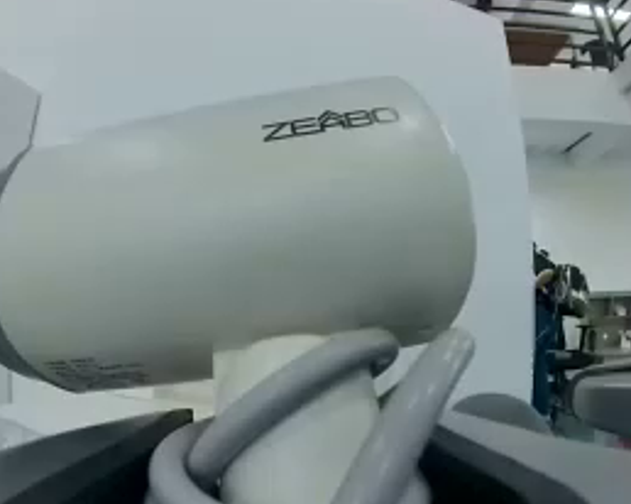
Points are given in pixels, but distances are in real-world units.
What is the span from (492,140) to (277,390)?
4.097 ft

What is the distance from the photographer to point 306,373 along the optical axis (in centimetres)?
8.1

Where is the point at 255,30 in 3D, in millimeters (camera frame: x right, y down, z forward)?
(-214, -821, 1221)

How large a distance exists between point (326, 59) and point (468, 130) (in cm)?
53.4

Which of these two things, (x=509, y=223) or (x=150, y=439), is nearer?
(x=150, y=439)

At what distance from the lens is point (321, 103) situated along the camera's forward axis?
0.093m

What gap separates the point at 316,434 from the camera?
79mm

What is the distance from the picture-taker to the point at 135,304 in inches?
3.35

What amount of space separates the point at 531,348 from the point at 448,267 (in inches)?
46.61

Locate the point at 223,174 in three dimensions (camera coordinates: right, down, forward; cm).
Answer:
(-2.2, -1.9, 8.6)

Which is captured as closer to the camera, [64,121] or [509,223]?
[509,223]

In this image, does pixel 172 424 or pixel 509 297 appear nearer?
pixel 172 424

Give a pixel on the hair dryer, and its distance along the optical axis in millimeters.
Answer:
(221, 250), 84 millimeters

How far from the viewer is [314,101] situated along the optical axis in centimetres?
9.4

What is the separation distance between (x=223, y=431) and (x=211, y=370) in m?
0.020

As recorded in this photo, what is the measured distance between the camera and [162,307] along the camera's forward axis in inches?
3.38

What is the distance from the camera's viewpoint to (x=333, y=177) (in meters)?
0.086

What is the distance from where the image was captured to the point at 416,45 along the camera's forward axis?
1158 mm
